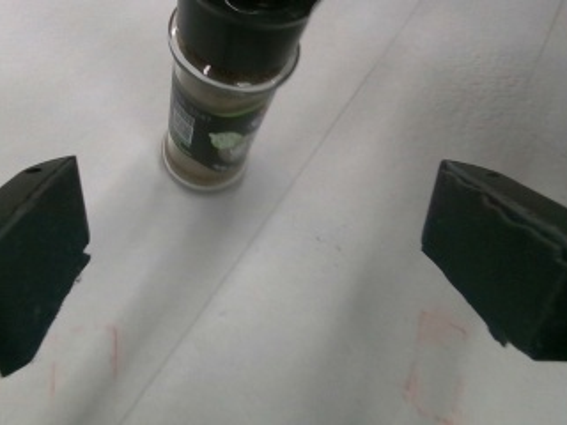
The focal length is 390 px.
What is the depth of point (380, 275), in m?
0.185
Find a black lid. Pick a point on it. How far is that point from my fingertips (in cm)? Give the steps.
Where the fingertips would meet: pixel (249, 196), depth ≈ 10.8 cm
Black lid: pixel (241, 32), depth ≈ 9.8 cm
Forward = object depth − fingertip depth = 9.8 − 10.8 = -1.0 cm
Right of the fingertips ≈ -0.2 cm
Down from the fingertips ≈ -4.2 cm
Distance = √(forward² + right² + down²) = √((-1.0)² + (-0.2)² + (-4.2)²) = 4.3 cm
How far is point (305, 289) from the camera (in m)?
0.175
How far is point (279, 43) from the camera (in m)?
0.104
